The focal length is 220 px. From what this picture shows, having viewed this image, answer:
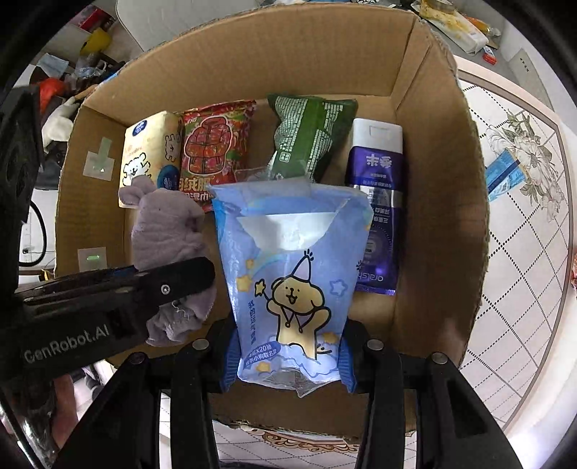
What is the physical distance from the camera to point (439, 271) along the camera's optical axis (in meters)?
0.10

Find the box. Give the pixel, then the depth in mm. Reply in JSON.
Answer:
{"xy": [432, 201], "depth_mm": 113}

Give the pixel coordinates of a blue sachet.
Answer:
(502,173)

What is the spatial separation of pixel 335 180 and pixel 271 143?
0.223 ft

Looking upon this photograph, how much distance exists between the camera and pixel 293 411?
10.1 centimetres

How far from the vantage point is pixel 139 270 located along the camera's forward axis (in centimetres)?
10.4

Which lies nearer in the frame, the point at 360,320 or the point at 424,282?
the point at 424,282

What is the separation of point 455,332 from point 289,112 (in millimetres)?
173

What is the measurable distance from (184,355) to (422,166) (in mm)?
169

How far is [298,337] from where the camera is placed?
0.09m

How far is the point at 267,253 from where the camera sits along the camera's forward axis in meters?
0.08

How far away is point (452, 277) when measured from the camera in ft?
0.29

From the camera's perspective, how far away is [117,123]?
186 millimetres

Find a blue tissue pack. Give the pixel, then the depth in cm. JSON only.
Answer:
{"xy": [294, 281], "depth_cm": 8.3}

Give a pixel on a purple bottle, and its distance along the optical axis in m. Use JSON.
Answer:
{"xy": [378, 201], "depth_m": 0.153}

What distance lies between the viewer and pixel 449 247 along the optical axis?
0.309 ft

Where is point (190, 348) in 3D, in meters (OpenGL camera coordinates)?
(-0.036, -0.039, -0.072)

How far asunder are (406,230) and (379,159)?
2.31 inches

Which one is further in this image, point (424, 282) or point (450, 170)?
point (424, 282)

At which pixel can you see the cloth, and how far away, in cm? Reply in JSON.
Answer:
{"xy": [169, 231], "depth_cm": 11.0}

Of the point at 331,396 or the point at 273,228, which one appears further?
the point at 331,396

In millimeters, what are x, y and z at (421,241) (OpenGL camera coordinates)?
(90, 2, -130)
